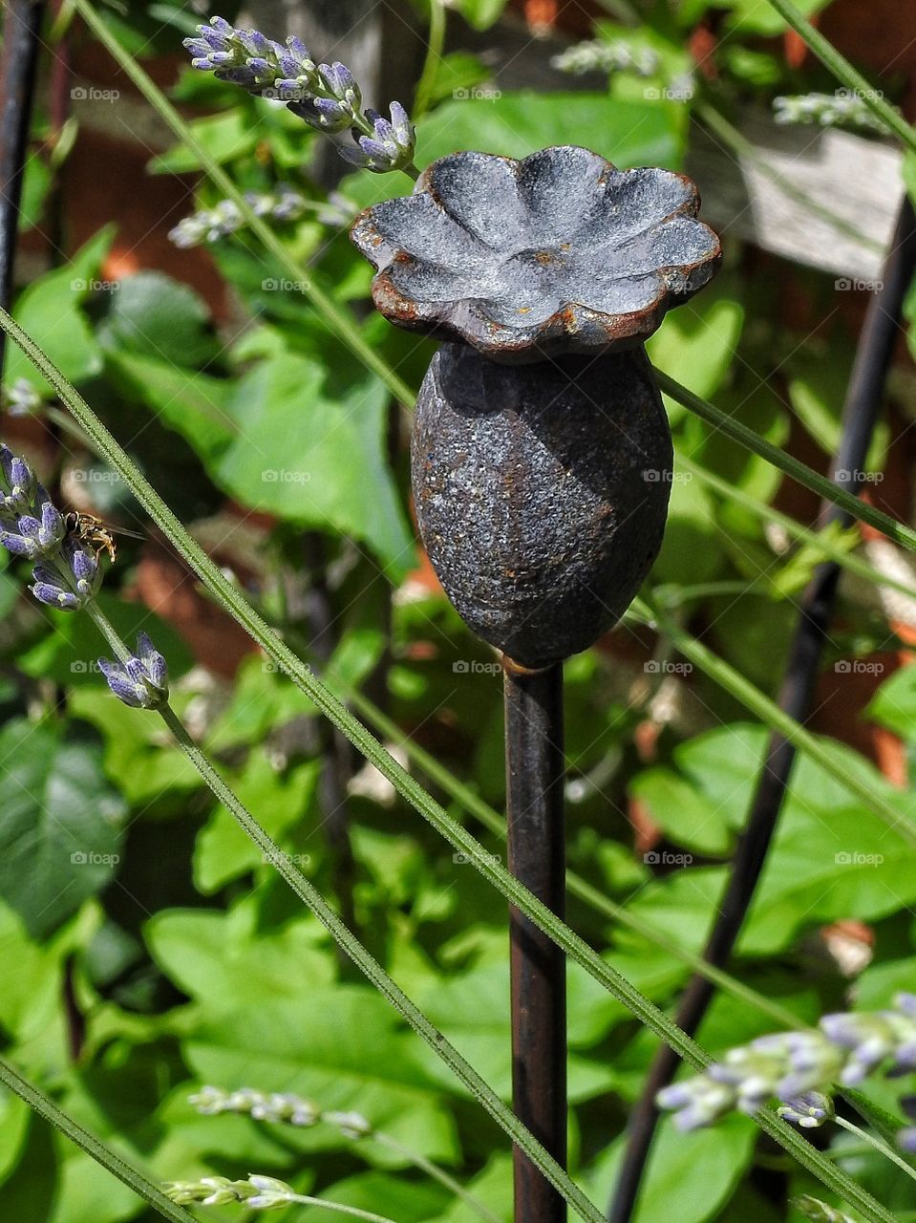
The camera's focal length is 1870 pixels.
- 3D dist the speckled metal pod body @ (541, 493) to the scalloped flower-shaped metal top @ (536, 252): 4 centimeters
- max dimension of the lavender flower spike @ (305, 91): 4 centimeters
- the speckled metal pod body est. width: 4 centimeters
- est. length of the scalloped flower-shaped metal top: 6 centimeters
